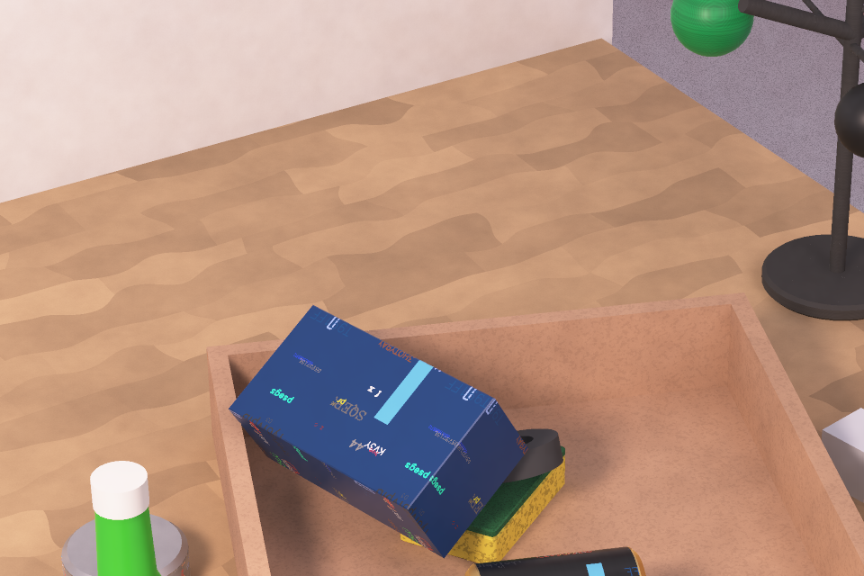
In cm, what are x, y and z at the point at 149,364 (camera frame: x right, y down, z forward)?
(-21.6, 5.8, 211.4)

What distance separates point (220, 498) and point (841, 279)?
545 mm

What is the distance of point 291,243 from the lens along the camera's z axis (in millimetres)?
2271

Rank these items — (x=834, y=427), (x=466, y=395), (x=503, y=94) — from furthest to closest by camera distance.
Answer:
(x=503, y=94) > (x=834, y=427) > (x=466, y=395)

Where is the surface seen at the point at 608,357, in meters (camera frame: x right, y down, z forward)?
(0.131, 0.052, 2.038)

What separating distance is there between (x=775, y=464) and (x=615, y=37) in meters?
2.26

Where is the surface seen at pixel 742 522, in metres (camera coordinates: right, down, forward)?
(0.216, 0.163, 1.918)

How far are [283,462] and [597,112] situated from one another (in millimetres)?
663

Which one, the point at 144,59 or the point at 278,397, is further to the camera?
the point at 144,59

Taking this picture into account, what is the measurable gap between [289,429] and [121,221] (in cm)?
49.8

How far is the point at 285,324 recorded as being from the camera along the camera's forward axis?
2.16 meters

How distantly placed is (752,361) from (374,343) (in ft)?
0.95

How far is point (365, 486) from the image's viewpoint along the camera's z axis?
1.81 m

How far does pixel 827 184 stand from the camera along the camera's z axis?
3746mm

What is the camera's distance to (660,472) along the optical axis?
6.471ft

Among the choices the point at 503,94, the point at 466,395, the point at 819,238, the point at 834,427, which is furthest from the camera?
the point at 503,94

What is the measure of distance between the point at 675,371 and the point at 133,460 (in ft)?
1.33

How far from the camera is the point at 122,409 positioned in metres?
2.06

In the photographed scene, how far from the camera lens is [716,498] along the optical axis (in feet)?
6.38

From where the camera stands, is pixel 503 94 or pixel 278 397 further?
pixel 503 94

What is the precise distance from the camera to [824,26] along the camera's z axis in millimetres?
2067

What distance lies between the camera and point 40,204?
2.33m

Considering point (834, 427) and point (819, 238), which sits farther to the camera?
point (819, 238)
